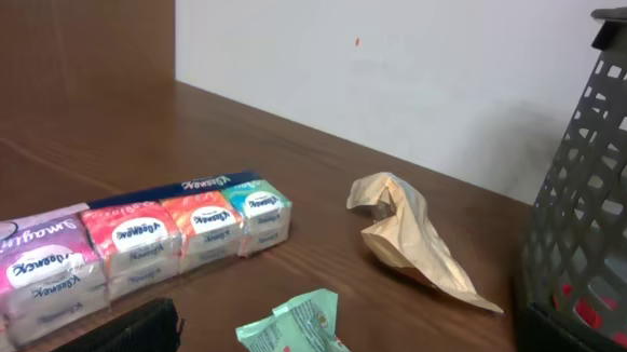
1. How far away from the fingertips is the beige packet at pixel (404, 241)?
25.4cm.
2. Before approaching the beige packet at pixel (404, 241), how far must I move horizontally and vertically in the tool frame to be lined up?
Right by 5.5cm, down by 11.9cm.
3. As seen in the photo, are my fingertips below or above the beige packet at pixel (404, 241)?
Below.
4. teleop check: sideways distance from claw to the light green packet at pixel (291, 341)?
Left by 3.7cm.
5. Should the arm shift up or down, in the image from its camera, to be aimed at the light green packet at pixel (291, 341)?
Down.
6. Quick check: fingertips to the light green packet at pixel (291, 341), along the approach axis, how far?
9.7cm.
